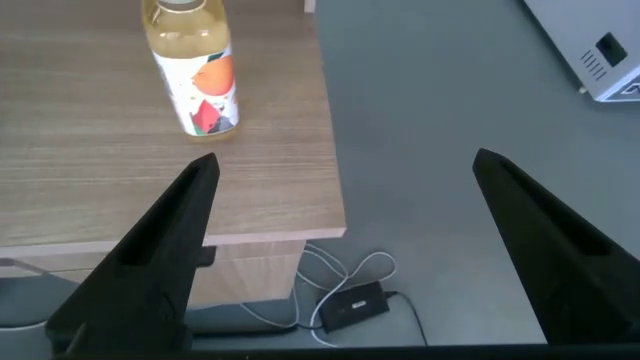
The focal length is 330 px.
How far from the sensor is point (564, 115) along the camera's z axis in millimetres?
1547

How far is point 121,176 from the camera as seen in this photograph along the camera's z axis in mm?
328

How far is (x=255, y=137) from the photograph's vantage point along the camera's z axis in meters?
0.370

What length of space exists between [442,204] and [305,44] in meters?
0.963

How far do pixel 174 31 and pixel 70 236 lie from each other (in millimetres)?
208

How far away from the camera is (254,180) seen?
344mm

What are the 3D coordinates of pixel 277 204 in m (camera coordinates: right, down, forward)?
(-0.043, 0.027, 0.335)

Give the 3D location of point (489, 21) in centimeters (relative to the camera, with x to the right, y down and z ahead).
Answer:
(94.3, -87.3, 184.4)

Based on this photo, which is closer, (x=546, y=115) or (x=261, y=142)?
(x=261, y=142)

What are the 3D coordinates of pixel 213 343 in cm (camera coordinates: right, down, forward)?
(-29.1, 45.2, 89.6)

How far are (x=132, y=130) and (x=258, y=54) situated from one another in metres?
0.182

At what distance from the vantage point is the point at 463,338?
1.004m

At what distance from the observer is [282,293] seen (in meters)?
0.781

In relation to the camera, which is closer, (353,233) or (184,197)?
(184,197)

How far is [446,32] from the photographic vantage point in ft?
5.709

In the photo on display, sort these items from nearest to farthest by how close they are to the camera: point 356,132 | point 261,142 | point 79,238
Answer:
point 79,238 → point 261,142 → point 356,132

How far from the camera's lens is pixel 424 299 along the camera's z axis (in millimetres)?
1051

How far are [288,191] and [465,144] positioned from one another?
1.237 meters

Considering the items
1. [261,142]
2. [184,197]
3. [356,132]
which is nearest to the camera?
[184,197]

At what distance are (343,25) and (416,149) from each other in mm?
771

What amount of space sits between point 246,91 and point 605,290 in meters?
0.385

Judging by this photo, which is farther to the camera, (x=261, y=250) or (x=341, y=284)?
(x=341, y=284)

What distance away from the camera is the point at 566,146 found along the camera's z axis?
57.33 inches
